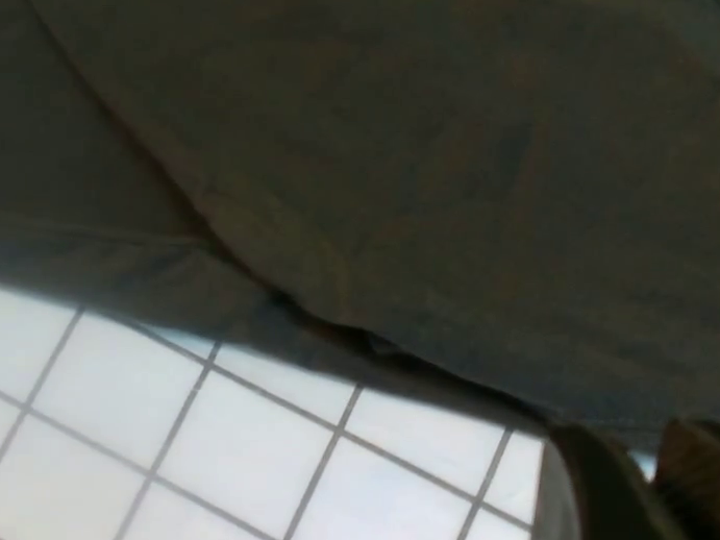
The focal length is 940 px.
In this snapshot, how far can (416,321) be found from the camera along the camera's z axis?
0.31m

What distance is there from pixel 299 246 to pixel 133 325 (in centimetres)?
6.3

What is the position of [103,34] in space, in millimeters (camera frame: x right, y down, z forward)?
(-94, -87, 340)

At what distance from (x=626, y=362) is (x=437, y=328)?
6.1 cm

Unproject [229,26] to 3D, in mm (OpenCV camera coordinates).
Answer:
(-47, -89, 340)

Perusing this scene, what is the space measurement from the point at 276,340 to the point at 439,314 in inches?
2.15

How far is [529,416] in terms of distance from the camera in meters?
0.31

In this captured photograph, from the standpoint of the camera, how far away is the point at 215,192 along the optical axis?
1.062ft

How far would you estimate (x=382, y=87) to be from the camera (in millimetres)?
334

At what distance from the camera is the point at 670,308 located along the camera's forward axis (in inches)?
12.46

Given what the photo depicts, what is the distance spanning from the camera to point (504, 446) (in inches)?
12.14

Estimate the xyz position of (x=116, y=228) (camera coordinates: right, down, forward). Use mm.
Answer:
(-85, -14, 323)

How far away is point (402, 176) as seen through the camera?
326 mm

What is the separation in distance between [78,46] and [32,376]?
0.12 meters

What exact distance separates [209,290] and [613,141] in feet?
0.48

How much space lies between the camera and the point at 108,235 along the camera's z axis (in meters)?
0.32

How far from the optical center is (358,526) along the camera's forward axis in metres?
0.30

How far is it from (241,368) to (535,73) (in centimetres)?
14.5
